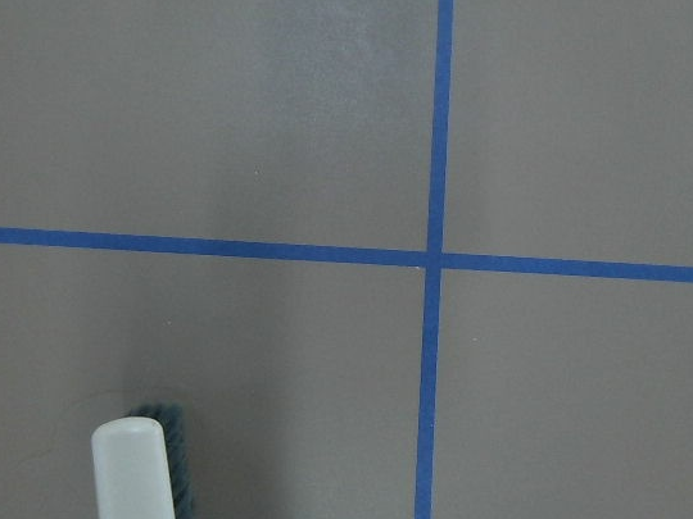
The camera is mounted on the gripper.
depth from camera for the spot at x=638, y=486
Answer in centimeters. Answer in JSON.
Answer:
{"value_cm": 36.3}
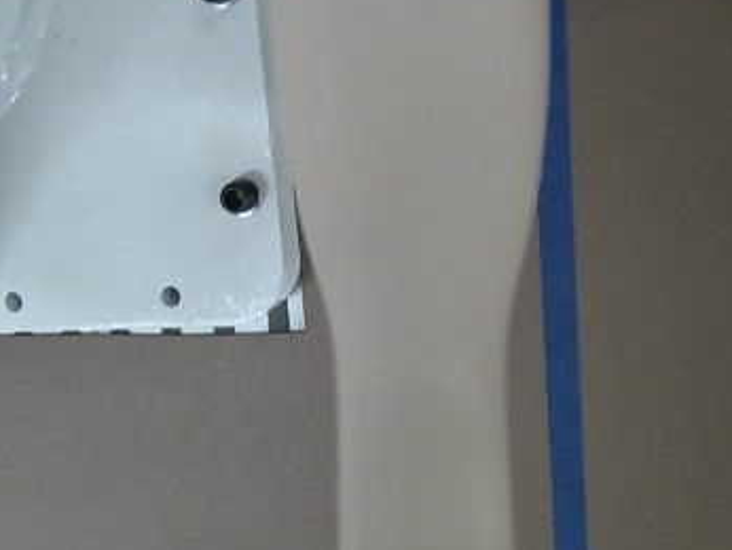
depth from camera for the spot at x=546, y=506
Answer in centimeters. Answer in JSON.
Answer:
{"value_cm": 29.9}
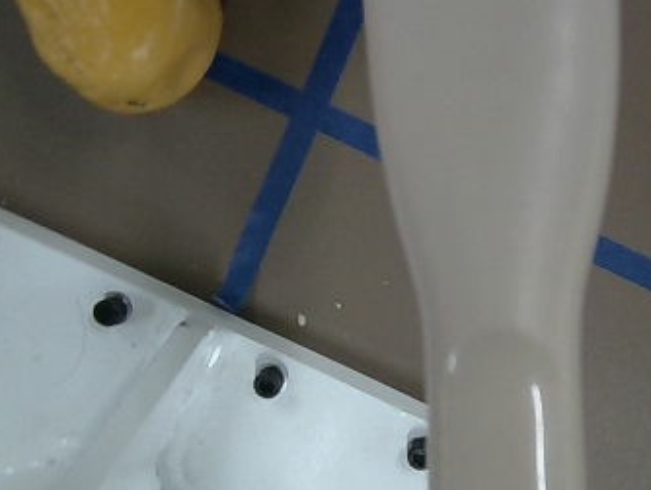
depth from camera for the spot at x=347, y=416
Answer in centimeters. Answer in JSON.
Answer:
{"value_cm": 32.2}
